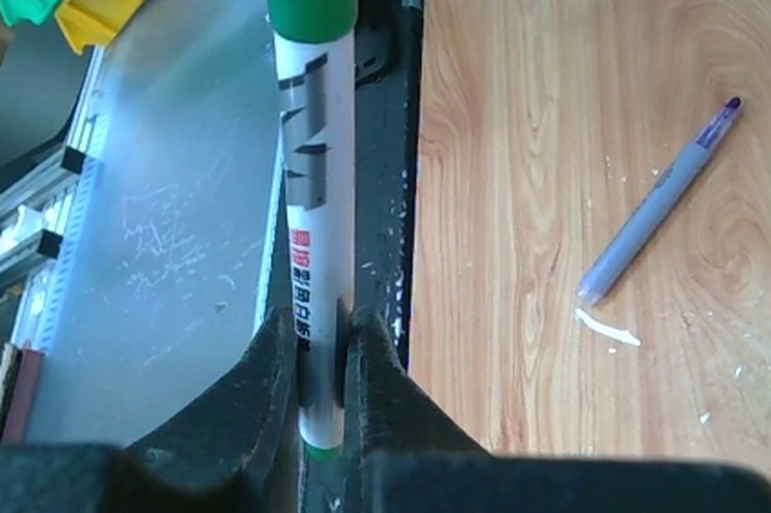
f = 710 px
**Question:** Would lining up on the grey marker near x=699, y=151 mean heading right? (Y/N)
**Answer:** Y

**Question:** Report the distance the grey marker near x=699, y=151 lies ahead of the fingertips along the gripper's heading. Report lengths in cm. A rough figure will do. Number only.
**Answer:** 13

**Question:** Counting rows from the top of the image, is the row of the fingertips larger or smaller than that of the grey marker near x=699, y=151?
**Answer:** larger

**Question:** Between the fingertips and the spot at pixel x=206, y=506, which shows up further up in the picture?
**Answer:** the fingertips

